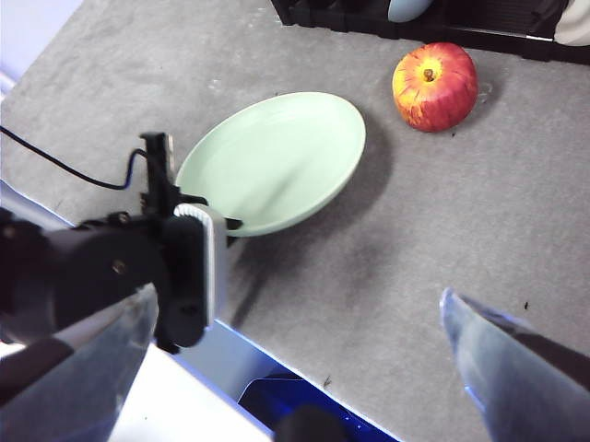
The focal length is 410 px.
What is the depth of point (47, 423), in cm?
8.0
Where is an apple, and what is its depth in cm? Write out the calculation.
Location: (433, 85)
Edge pixels: (435, 42), (435, 132)
Apparent size = 132 - 42 = 90 px
Actual size ≈ 7.4 cm
Depth = focal length × actual size / apparent size = 410 × 7.4 / 90 = 33.7 cm
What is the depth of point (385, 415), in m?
0.311
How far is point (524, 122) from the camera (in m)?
0.364
